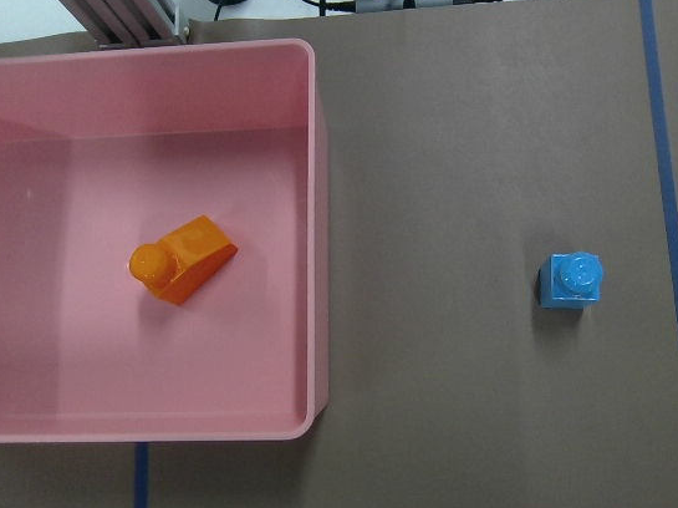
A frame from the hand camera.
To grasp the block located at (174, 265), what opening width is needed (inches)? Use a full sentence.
The block located at (174, 265) is approximately 1.7 in in width.
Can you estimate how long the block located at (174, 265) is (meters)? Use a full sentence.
The overall length of the block located at (174, 265) works out to 0.067 m.
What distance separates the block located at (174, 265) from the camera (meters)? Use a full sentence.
The distance from the camera to the block located at (174, 265) is 0.394 m.
